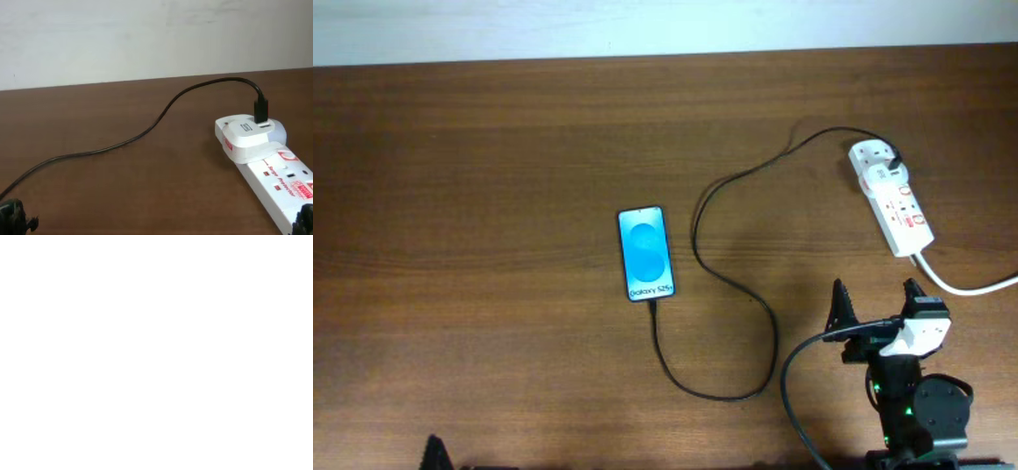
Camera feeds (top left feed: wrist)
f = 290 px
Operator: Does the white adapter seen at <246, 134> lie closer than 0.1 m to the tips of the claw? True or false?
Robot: false
